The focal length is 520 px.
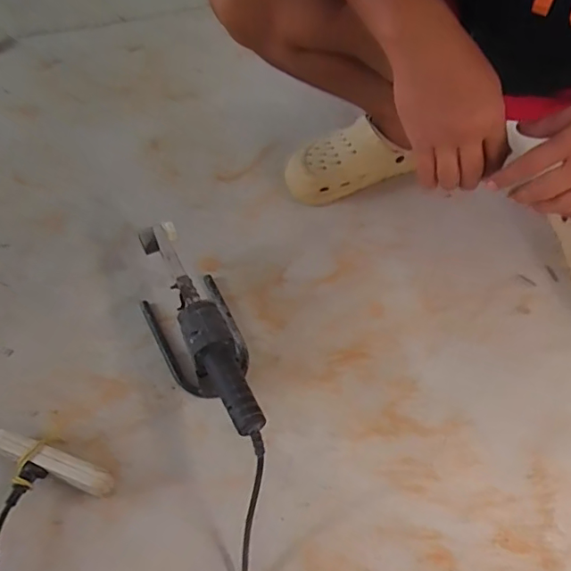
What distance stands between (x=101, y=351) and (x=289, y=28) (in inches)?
18.48

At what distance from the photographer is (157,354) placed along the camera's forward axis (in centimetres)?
71.5

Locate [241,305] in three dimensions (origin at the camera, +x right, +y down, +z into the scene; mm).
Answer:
(-63, 29, 753)

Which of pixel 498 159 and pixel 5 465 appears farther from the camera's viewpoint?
pixel 5 465

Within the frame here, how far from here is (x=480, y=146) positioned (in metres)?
0.474

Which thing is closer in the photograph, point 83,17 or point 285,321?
point 285,321

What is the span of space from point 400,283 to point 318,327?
0.480 feet

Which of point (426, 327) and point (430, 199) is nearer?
point (426, 327)

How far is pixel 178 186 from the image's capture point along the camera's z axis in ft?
2.816

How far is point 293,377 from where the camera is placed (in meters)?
0.687

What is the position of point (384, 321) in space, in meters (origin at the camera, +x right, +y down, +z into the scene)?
(0.142, 0.052, 0.752)

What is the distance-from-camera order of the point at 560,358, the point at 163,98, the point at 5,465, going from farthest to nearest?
the point at 163,98 → the point at 560,358 → the point at 5,465

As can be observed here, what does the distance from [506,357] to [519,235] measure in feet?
0.717

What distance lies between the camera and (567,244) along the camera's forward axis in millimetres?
825

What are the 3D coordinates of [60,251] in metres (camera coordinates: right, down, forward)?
(-0.364, -0.055, 0.848)

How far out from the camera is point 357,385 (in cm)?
69.5

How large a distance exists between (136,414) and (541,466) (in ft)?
1.690

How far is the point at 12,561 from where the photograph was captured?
57.2 centimetres

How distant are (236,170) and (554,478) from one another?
66.3 cm

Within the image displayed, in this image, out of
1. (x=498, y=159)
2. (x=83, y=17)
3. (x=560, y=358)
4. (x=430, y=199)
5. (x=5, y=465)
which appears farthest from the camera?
(x=83, y=17)

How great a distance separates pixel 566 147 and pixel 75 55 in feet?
3.735

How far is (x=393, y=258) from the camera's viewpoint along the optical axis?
2.644ft

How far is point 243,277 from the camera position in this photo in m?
0.773
